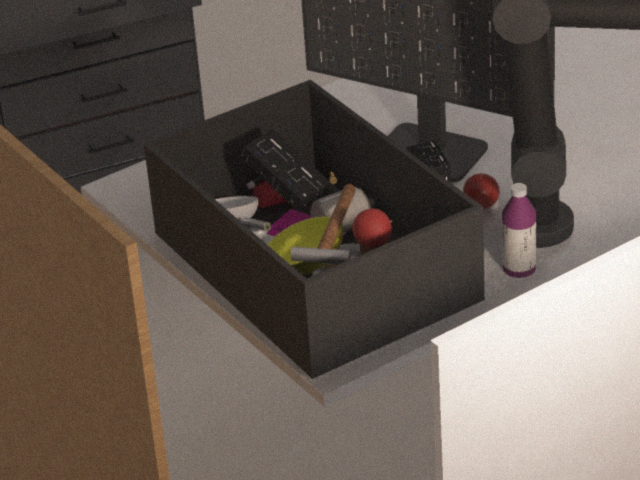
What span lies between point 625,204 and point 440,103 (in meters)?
0.449

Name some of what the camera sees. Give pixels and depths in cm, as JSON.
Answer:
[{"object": "bottle", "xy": [519, 234], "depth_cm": 393.4}, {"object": "hammer", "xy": [329, 235], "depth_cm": 386.7}]

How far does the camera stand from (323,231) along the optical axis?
402.3 centimetres

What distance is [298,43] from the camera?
657.6 centimetres

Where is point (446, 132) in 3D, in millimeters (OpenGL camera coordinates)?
(276, 235, -4428)

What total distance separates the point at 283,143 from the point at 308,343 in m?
0.564

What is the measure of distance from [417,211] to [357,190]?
15.7 centimetres

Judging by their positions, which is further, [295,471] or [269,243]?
[295,471]

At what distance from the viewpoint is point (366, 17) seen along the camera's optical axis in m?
4.257

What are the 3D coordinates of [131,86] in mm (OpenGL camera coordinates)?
(-522, 425, -5620)

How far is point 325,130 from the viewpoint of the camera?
423.8 cm

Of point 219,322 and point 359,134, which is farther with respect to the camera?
point 219,322

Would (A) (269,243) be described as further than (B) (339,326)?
Yes

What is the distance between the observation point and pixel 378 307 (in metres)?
3.785

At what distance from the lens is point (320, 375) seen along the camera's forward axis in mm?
3783

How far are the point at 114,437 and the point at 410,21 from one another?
1118mm

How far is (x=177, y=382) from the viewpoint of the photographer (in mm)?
5186

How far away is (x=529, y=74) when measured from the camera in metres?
3.873
